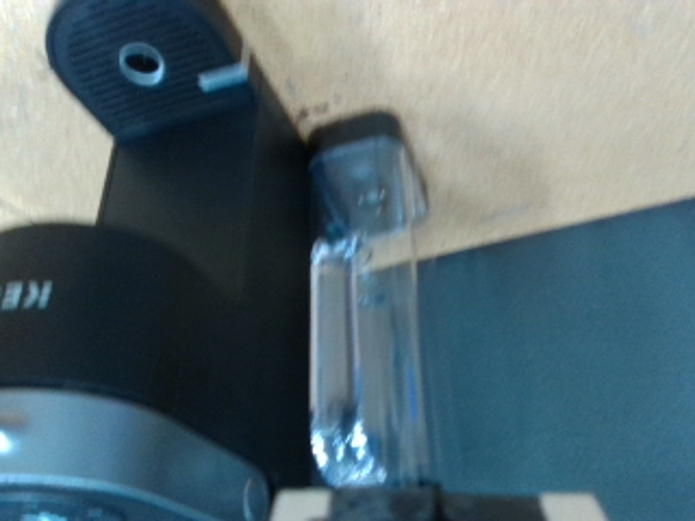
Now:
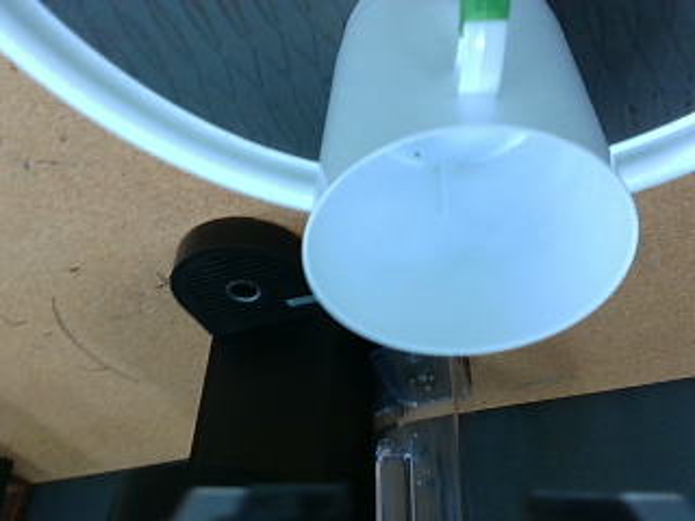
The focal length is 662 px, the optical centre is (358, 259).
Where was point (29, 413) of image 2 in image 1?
out of view
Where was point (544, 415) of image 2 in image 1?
[510, 255]
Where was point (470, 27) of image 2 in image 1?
out of view
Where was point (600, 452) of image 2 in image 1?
[572, 287]
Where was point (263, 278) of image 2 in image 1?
[165, 38]
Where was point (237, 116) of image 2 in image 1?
out of view
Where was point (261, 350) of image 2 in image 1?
[171, 145]
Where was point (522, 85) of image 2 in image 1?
out of view
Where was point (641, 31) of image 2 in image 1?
out of view
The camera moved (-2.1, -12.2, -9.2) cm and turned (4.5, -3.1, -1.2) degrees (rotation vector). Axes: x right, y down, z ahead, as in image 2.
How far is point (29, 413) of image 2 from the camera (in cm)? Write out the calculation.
Match in image 1: out of view, so can't triangulate
Estimated depth ≈ 79.1 cm
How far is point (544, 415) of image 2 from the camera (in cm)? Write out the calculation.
Match in image 1: (510, 255)
Lens distortion: small
With the camera's turn undone = (510, 255) rotated by (-4.5, 3.1, 1.2) degrees = (548, 311)
Shift in y = 311 - 415 = -104 px
Pixels from centre = 311 - 259 = 52 px
Depth = (focal length · move down - pixels from centre · move ahead) / shift = (662 · (-12.2) - 52 · (-9.2)) / (-104) = (-8076.4 - (-478.4)) / (-104) = -7598 / (-104) = 73.1 cm
